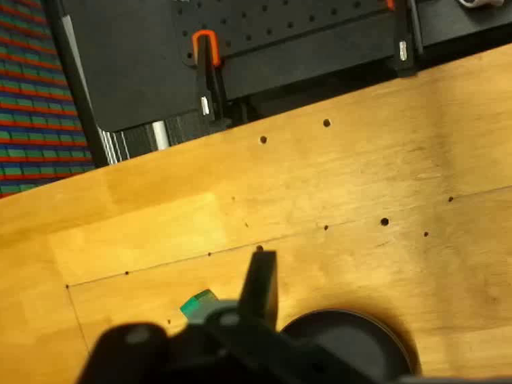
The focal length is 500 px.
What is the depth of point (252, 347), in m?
0.103
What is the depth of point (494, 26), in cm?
53.4
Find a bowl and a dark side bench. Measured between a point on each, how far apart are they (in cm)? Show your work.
Bowl: pixel (394, 343), depth ≈ 56.3 cm
Dark side bench: pixel (296, 68), depth ≈ 59.5 cm
Difference across the image ≈ 34.2 cm
Depth difference = 59.5 − 56.3 = 3.2 cm
Distance = √(difference across the image² + depth difference²) = √(34.2² + 3.2²) = 34.3 cm
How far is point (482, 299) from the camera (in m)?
0.562
